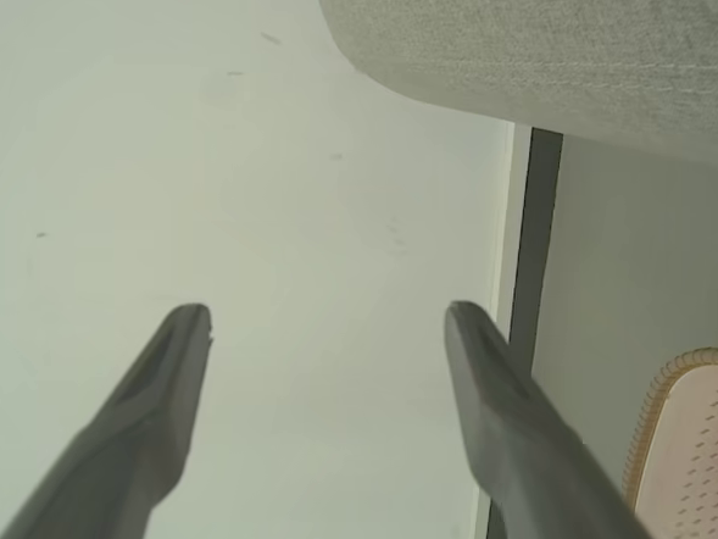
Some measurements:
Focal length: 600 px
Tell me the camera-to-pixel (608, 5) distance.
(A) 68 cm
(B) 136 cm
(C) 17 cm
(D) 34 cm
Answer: C
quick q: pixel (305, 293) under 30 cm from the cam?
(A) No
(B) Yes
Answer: A
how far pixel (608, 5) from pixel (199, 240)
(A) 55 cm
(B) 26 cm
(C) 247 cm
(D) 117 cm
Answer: A
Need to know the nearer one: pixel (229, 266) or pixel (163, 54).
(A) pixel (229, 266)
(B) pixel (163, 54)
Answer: B
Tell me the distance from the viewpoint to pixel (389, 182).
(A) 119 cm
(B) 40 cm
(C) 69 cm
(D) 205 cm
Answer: C
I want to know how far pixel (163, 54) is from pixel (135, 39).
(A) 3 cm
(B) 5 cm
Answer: A
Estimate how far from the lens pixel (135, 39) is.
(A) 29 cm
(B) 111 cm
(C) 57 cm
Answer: C
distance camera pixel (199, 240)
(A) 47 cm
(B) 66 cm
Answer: B
